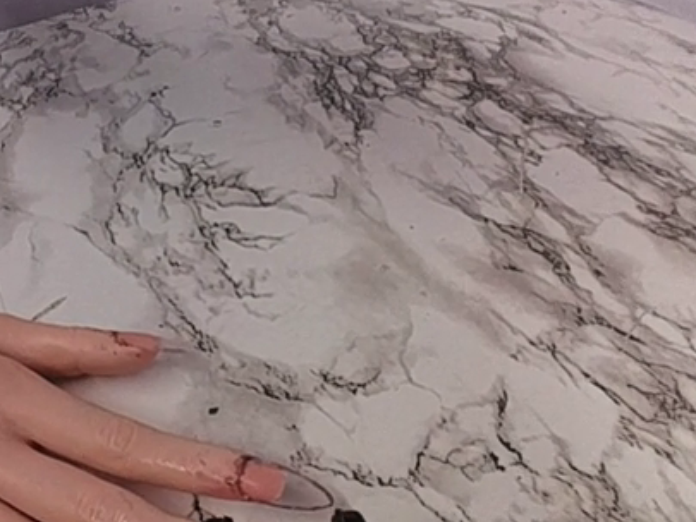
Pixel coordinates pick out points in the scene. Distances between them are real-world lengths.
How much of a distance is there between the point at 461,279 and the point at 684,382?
9.2 centimetres

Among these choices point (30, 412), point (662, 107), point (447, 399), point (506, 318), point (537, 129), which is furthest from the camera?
point (662, 107)

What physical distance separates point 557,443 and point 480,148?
0.542 ft

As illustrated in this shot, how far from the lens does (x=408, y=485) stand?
0.158m

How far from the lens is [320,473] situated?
161mm

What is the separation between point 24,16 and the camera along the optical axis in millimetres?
521

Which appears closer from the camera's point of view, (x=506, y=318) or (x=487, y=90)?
(x=506, y=318)

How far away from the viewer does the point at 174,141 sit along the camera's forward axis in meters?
0.296

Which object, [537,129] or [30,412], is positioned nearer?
[30,412]

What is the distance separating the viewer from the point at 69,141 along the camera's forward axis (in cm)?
29.8

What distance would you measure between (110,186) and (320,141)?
106mm

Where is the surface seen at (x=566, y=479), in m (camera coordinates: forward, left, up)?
(0.159, -0.065, -0.064)

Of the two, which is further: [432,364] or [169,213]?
[169,213]

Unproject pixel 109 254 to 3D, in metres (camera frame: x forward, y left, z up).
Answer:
(0.229, 0.097, 0.002)

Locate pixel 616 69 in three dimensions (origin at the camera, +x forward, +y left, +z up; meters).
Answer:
(0.376, -0.192, 0.132)

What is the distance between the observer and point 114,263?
8.82 inches

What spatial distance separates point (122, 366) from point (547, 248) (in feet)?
0.549

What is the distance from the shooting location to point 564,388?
183mm

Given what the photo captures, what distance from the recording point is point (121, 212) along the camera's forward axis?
250mm

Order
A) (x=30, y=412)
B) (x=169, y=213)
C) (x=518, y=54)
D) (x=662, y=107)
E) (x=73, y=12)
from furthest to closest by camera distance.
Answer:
1. (x=73, y=12)
2. (x=518, y=54)
3. (x=662, y=107)
4. (x=169, y=213)
5. (x=30, y=412)

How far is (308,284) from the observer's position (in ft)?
0.714

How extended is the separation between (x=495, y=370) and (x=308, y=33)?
12.05 inches

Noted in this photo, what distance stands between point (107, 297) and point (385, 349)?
0.105 meters
